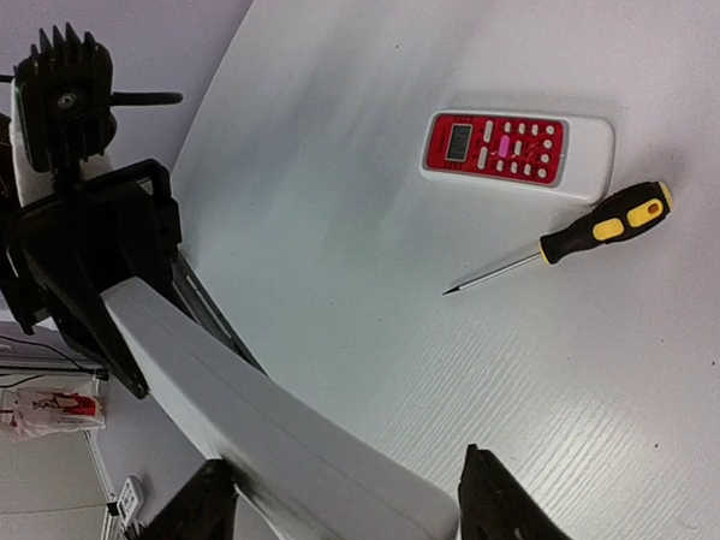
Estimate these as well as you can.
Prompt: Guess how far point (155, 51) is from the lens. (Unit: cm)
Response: about 49.2 cm

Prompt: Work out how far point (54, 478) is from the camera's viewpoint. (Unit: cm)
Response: about 108.8 cm

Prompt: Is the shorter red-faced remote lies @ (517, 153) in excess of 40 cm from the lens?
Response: no

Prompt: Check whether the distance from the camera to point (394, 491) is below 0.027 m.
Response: no

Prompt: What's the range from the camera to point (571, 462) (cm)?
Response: about 21.1 cm

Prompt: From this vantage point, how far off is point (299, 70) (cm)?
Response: about 42.2 cm

